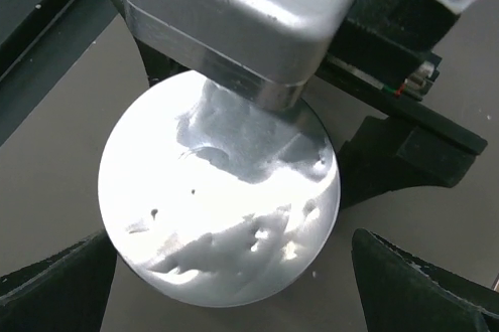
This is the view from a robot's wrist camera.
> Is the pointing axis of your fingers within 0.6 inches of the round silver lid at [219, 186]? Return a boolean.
false
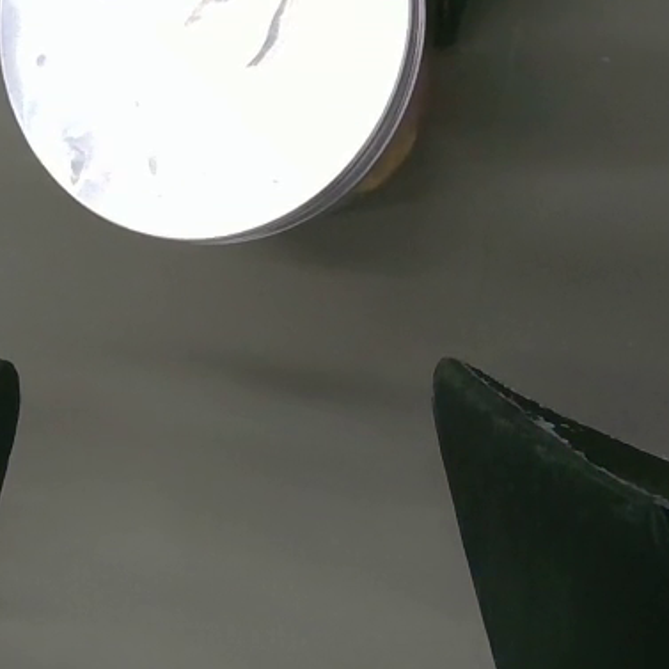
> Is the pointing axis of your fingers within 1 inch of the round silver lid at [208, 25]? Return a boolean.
false
